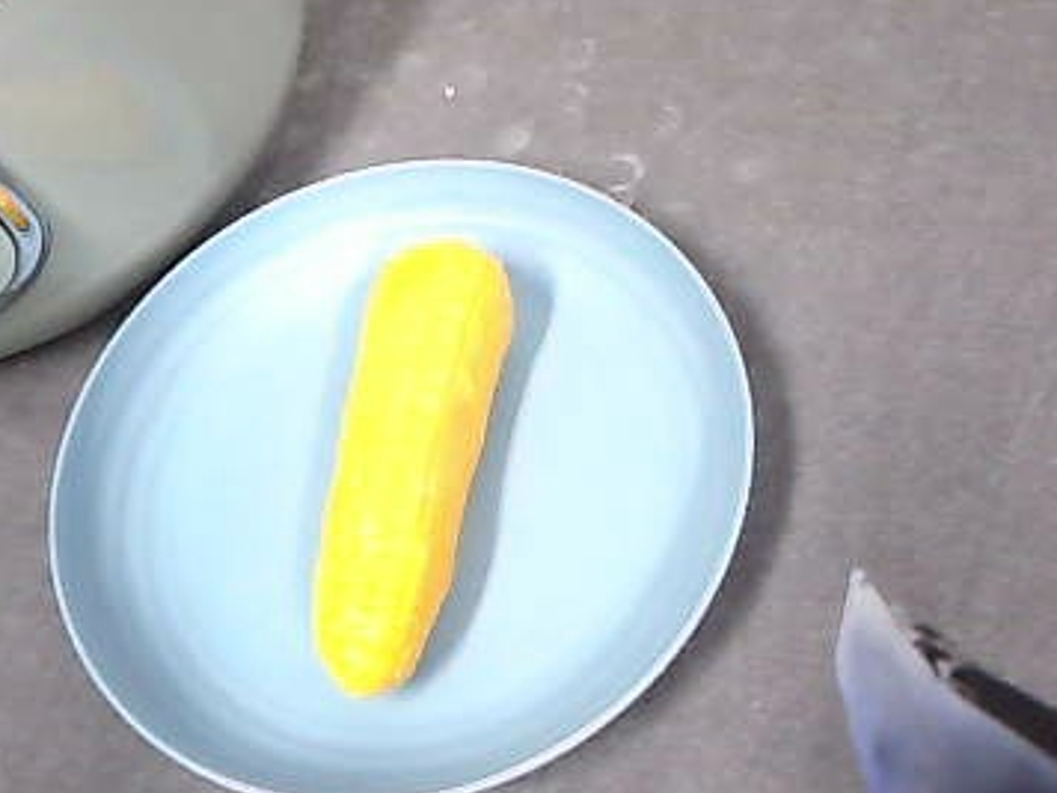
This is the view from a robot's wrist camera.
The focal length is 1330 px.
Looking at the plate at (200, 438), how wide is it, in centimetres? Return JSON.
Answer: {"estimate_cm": 19.6}
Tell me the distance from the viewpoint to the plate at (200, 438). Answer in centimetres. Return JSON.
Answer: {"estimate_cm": 40.7}
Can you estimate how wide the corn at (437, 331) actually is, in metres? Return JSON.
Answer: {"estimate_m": 0.036}
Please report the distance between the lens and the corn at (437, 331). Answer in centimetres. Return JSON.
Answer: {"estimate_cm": 36.4}
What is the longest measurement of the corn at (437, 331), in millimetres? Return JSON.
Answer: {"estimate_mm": 128}
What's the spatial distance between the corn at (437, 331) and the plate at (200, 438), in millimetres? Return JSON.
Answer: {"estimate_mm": 88}
